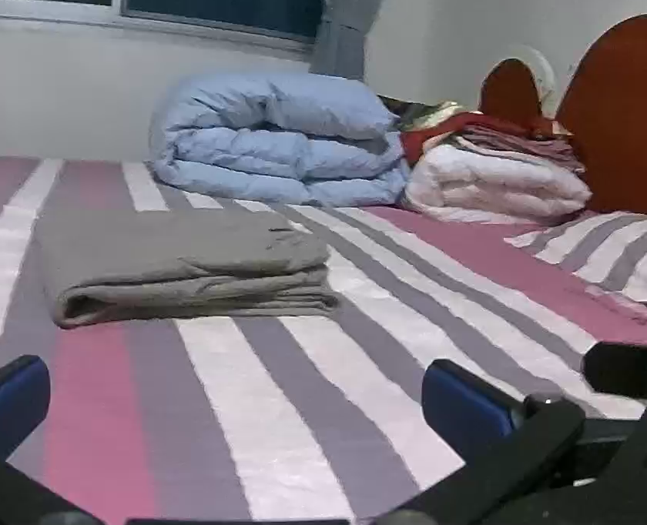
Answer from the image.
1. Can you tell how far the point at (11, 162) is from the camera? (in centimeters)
118.3 cm
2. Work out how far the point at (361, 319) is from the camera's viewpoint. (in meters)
0.567 m
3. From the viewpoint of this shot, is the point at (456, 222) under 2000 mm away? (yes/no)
Yes
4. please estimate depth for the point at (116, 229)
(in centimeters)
55.8 cm
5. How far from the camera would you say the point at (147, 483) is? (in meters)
0.264 m
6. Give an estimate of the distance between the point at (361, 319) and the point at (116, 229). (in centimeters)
26.4 cm
